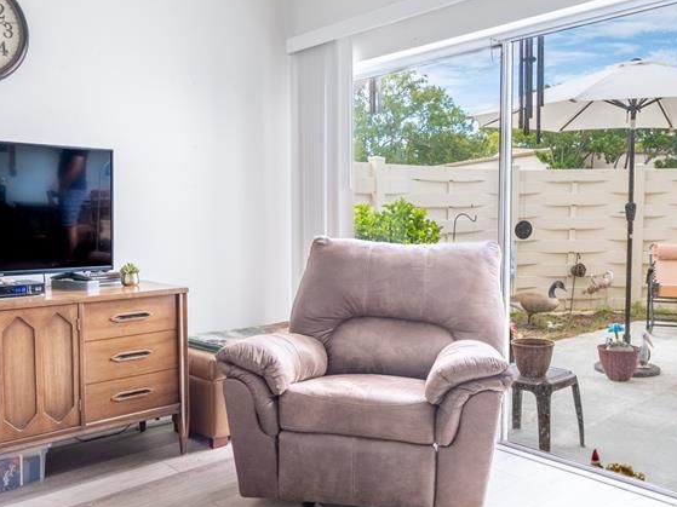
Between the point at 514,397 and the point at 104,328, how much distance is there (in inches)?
75.2

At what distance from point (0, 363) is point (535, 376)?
2.28 m

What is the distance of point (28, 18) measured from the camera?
288 cm

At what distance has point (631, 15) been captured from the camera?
259 cm

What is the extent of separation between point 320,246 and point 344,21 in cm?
140

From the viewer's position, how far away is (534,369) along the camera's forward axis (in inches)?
116

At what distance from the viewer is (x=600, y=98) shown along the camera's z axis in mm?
2724

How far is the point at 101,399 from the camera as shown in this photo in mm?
2658

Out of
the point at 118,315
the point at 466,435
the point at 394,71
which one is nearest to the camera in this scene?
the point at 466,435

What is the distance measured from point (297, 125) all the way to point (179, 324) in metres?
1.60

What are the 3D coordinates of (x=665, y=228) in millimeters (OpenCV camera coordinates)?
(1350, -106, 2641)

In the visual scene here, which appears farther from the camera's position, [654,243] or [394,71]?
[394,71]

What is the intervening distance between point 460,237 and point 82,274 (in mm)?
1851

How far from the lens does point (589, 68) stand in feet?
9.16

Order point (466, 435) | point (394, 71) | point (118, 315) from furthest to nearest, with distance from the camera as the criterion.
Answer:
point (394, 71) → point (118, 315) → point (466, 435)

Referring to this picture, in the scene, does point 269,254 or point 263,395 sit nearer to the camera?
point 263,395

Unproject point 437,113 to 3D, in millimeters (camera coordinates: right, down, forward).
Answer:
(523, -745, 3343)

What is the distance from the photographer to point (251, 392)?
7.57 ft

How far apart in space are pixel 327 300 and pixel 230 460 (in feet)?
2.78

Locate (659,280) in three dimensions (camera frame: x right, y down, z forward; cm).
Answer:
(135, 11, 269)

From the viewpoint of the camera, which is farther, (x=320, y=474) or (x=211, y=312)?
(x=211, y=312)

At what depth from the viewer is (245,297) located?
3809 millimetres

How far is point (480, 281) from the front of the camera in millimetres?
2685
